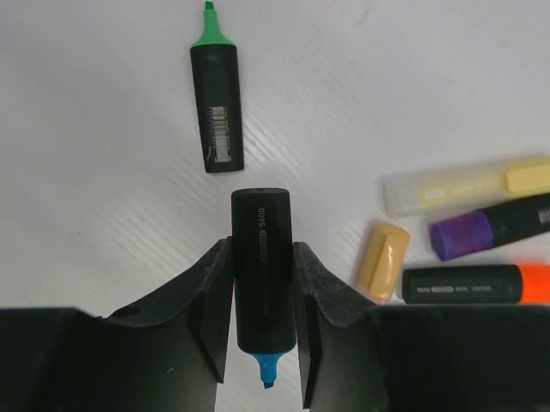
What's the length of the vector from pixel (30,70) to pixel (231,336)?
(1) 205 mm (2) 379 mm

1

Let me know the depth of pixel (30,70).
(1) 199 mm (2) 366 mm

1

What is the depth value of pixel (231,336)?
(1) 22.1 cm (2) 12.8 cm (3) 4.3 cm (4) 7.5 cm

1

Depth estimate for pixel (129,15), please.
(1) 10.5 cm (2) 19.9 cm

2

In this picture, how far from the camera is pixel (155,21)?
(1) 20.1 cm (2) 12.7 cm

1

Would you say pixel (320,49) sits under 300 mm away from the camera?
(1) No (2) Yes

2

